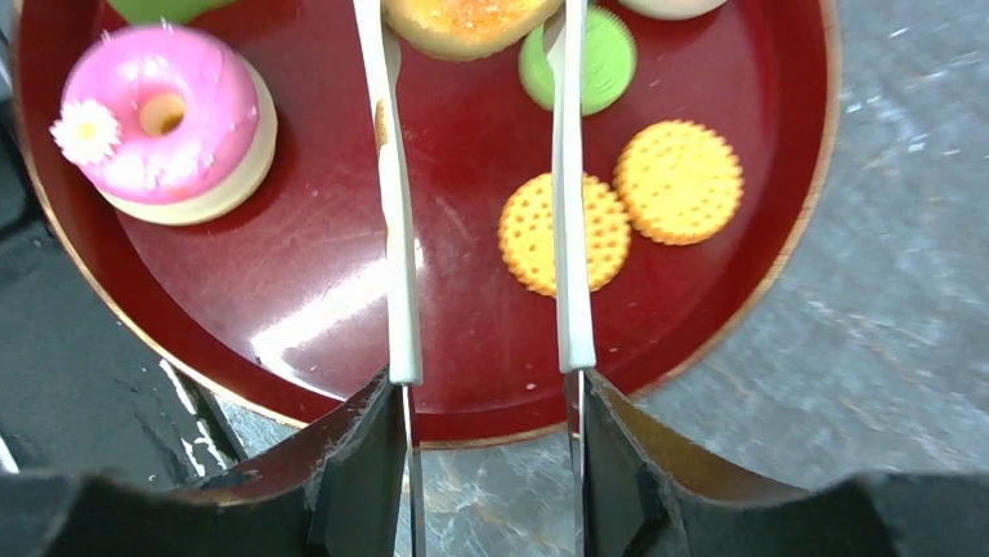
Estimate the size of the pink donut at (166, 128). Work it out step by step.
Actual span ~ 6.5 cm
Opposite edges: (99, 191), (236, 54)
Span in pixels = sqrt((236 - 99)**2 + (191 - 54)**2) = 194 px
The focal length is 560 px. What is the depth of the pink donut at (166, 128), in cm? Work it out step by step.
Distance = focal length * actual span / span in pixels = 560 * 6.5 / 194 = 18.8 cm
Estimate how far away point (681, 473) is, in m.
0.076
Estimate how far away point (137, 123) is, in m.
0.191
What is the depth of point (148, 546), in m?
0.042
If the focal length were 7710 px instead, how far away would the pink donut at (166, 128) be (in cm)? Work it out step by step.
Distance = focal length * actual span / span in pixels = 7710 * 6.5 / 194 = 258.3 cm
